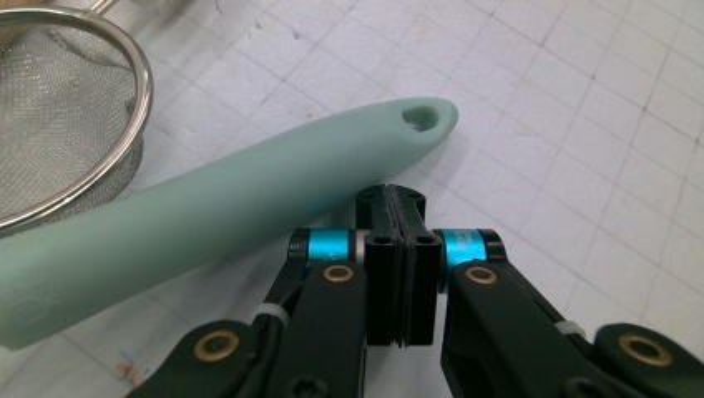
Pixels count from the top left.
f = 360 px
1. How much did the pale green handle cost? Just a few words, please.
Can't tell from the photo.
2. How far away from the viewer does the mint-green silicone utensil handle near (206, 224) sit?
roughly 9.0 centimetres
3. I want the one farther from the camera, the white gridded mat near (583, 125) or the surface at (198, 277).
the white gridded mat near (583, 125)
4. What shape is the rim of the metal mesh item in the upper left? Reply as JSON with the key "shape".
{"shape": "round"}
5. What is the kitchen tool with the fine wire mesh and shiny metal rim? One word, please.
Strainer
